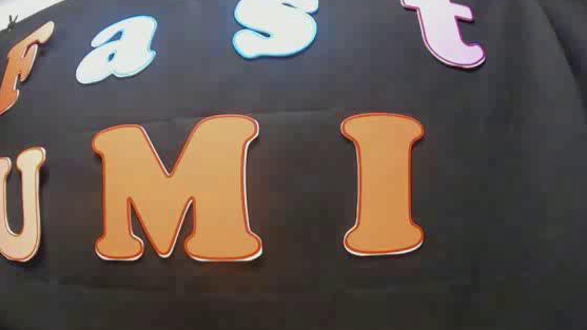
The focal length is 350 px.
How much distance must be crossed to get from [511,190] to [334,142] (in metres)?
0.406

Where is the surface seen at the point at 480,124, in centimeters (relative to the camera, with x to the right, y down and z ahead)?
(39.6, -11.5, 65.2)

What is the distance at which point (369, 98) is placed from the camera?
0.658 meters

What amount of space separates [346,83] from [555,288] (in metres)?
0.681

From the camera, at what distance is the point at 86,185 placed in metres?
0.639

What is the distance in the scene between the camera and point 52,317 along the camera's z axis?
609 mm

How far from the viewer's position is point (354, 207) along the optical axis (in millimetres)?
635

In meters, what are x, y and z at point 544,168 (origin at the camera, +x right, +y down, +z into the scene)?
(0.551, -0.023, 0.603)

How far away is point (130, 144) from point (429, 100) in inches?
24.41

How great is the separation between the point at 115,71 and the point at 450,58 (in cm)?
75.1

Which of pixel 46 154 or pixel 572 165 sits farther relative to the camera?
pixel 46 154

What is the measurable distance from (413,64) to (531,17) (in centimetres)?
41.7

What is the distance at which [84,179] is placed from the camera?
0.641 m

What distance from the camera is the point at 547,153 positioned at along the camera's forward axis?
0.602 metres

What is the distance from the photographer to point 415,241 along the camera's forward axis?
0.628m

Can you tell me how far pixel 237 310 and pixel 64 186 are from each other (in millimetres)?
500

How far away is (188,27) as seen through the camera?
69.6cm

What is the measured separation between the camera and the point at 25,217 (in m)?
0.622

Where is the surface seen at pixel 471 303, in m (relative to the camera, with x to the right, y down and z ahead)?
(0.398, 0.329, 0.615)
